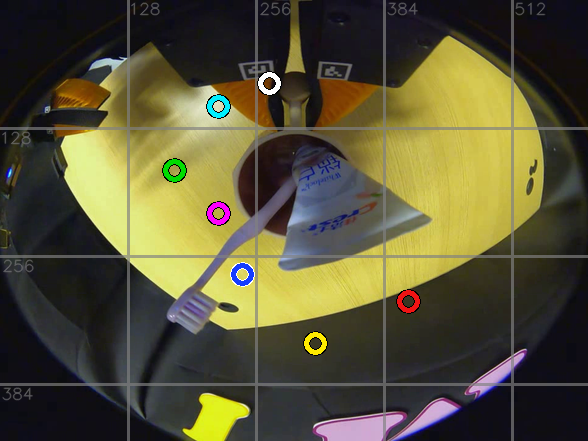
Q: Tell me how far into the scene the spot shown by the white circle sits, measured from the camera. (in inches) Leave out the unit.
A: 3.0
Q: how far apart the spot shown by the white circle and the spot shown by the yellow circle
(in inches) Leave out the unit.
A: 18.3
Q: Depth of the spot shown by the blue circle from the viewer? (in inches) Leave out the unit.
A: 14.1
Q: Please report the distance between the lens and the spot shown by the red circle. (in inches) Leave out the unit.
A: 13.0
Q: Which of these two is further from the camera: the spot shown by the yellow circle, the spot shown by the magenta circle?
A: spot shown by the yellow circle
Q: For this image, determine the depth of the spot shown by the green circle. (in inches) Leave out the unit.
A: 9.4
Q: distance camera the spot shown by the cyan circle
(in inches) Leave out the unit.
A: 7.5
